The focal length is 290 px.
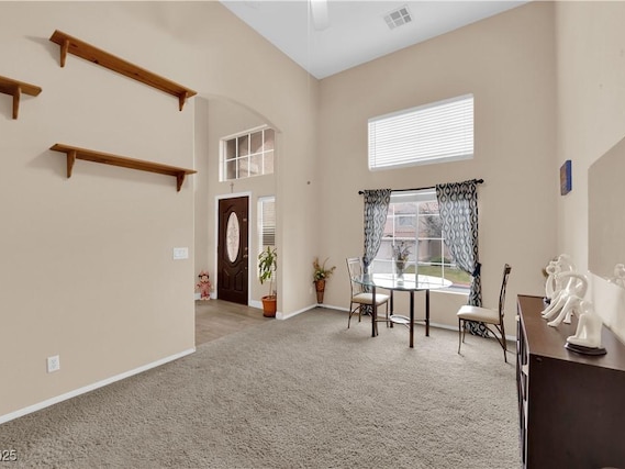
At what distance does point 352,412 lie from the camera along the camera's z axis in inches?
87.3

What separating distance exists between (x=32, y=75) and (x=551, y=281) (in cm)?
433

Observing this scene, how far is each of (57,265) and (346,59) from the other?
4.85 meters

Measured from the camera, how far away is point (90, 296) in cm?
250

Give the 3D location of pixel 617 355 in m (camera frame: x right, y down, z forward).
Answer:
(1.37, 0.54, 1.33)

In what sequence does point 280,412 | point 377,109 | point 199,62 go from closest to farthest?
point 280,412 < point 199,62 < point 377,109

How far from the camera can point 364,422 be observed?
6.91 feet

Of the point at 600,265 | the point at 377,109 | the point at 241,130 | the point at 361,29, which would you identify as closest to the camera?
the point at 600,265

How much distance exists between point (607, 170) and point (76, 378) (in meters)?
4.05

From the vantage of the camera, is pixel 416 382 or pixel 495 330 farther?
pixel 495 330

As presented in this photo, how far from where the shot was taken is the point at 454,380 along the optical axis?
272cm

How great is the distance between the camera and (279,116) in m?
4.56

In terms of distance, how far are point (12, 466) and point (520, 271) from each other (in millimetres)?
4937

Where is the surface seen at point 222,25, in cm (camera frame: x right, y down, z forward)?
(-114, -264, 363)

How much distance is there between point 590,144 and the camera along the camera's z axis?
2.11 metres

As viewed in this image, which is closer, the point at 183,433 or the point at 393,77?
the point at 183,433

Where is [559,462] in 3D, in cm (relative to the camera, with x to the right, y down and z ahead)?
(108, 100, 128)

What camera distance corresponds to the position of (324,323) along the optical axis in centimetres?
440

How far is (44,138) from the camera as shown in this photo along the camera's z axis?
2.26 m

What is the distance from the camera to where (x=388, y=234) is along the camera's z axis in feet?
15.8

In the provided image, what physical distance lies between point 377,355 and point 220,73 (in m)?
3.90

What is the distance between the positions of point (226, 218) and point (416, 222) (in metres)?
3.80

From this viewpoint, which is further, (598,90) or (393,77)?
(393,77)
